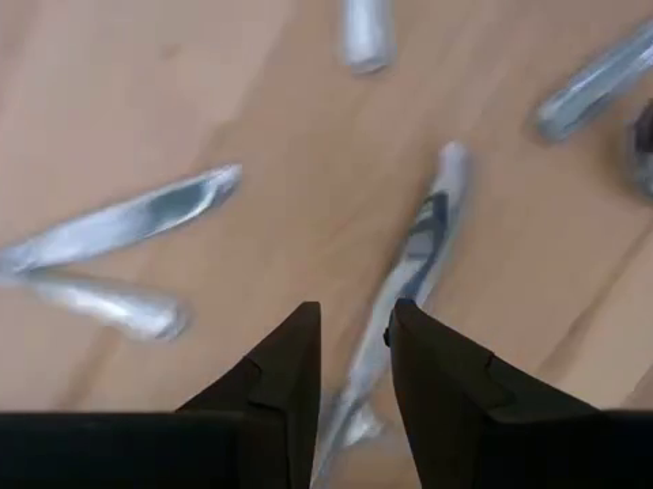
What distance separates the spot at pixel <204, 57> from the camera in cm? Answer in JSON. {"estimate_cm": 19.5}
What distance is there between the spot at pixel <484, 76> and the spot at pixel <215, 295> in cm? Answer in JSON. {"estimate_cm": 16.3}
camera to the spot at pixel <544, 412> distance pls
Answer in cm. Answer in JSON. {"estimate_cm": 5.8}
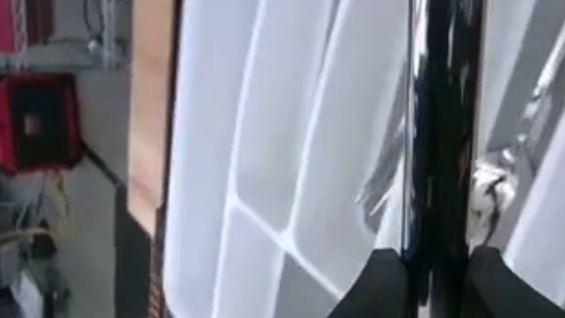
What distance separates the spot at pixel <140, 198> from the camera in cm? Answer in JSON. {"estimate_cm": 57.0}
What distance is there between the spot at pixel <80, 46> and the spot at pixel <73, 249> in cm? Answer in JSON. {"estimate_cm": 158.7}
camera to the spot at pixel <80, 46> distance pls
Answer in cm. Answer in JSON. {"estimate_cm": 236.6}
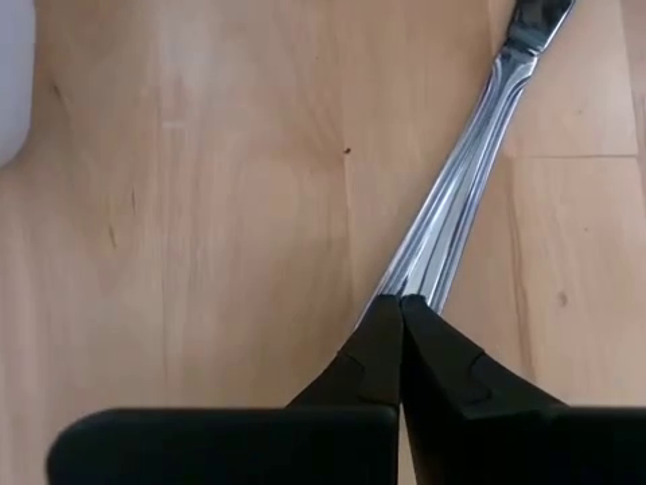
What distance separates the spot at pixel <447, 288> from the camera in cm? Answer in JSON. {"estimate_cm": 12.2}
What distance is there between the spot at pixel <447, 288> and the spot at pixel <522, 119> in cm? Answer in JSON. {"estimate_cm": 5.3}
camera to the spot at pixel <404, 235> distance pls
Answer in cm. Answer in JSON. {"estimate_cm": 12.4}
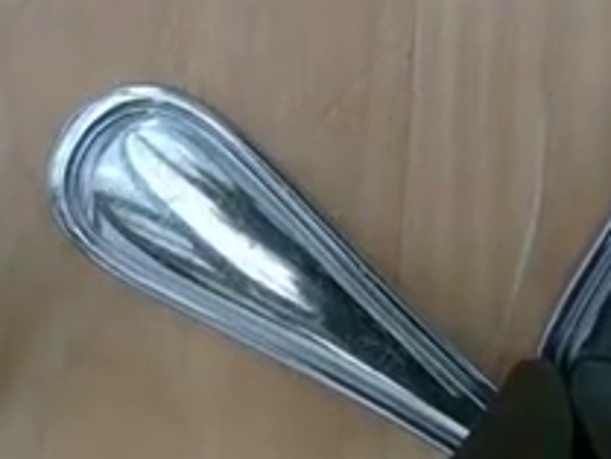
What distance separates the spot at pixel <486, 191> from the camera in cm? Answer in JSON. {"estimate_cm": 9.5}
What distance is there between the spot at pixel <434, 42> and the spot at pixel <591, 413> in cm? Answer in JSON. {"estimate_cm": 3.9}
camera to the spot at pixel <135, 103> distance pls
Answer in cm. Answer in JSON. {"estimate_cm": 9.7}
